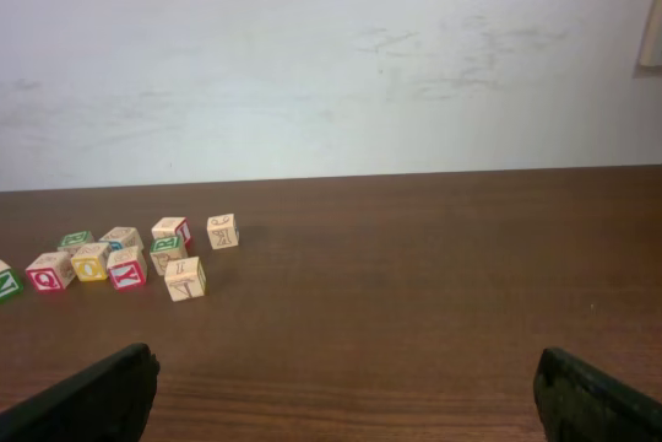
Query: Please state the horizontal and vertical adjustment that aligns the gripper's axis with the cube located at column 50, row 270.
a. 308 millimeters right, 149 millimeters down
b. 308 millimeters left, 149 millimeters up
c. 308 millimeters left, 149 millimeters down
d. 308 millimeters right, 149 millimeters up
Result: c
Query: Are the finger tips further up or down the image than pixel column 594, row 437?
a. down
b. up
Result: b
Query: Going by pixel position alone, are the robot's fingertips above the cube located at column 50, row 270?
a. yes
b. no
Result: b
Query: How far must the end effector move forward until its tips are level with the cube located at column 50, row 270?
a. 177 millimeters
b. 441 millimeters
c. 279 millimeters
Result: c
